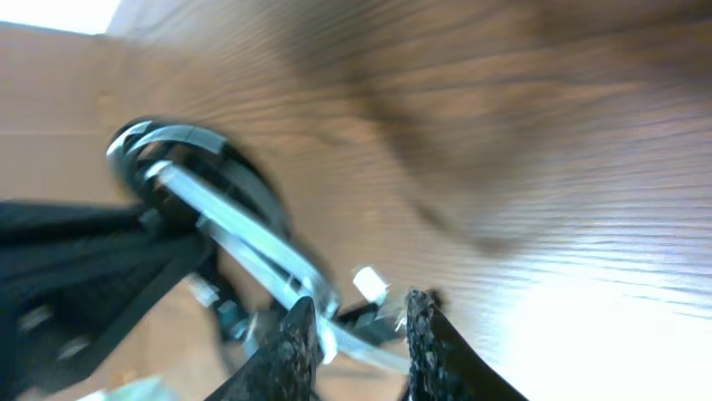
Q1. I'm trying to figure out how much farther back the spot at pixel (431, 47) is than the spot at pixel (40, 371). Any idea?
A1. ~75 millimeters.

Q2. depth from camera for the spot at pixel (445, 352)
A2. ~64 millimeters.

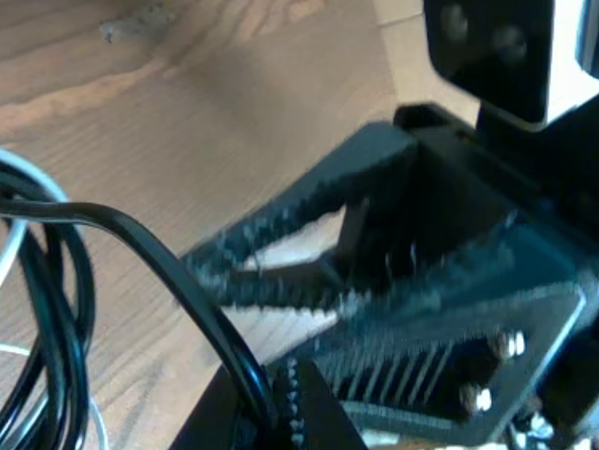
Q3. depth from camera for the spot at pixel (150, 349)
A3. ~373 millimeters.

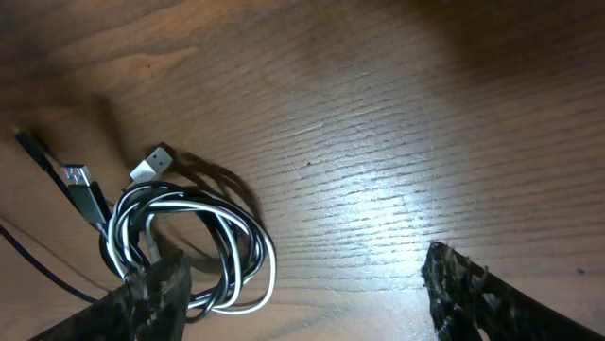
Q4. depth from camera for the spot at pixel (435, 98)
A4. ~136 millimeters.

